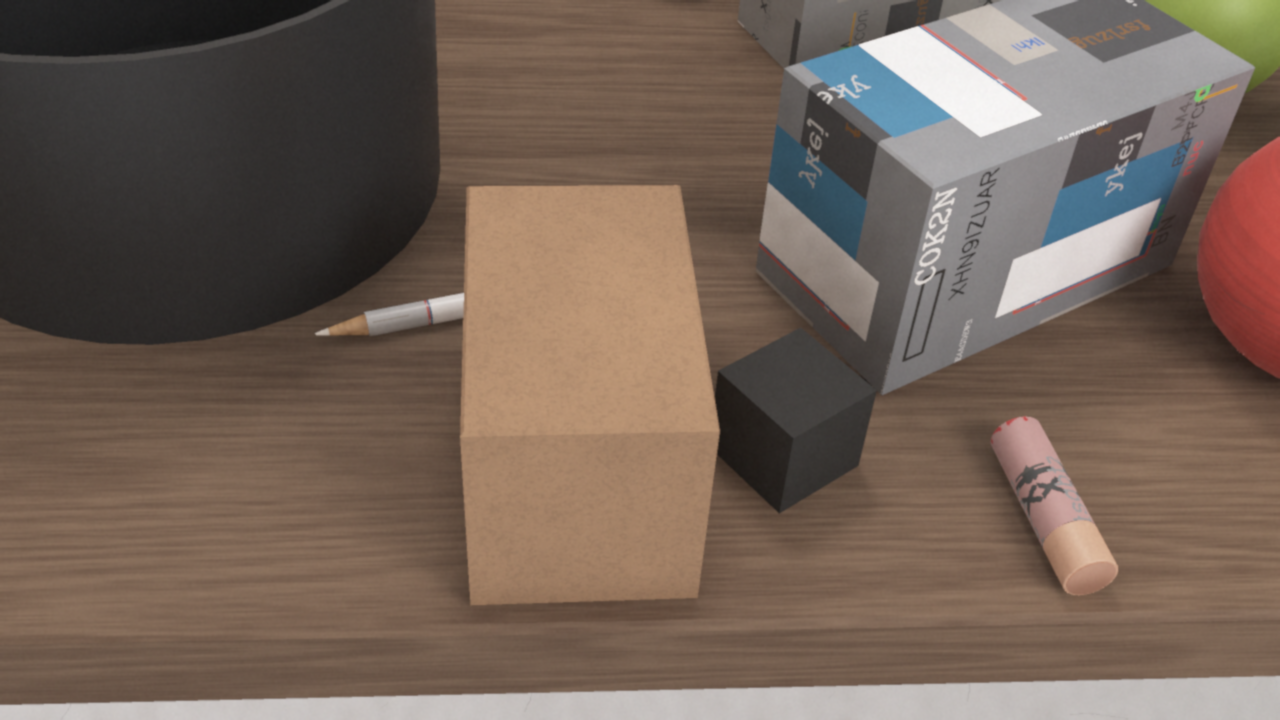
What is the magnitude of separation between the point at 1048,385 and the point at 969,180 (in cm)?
8.3

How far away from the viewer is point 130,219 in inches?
14.15

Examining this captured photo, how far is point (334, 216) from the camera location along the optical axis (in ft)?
1.280

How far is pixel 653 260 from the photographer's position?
333mm

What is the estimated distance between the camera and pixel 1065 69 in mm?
382

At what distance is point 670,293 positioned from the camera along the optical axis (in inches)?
12.79

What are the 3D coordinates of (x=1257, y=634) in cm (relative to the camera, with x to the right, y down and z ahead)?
(15.9, 7.1, 34.8)

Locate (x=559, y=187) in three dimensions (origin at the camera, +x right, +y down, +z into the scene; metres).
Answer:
(-0.021, -0.045, 0.353)

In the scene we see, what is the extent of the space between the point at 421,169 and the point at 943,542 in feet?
0.641

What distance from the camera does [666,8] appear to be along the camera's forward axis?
545 mm

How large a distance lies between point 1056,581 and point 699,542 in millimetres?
97

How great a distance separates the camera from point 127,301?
38.0 centimetres

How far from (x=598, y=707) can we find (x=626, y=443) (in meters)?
0.801

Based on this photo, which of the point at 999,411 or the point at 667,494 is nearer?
the point at 667,494

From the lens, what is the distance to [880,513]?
36.0cm

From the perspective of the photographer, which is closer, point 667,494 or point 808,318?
point 667,494

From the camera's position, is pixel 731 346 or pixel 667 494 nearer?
pixel 667 494
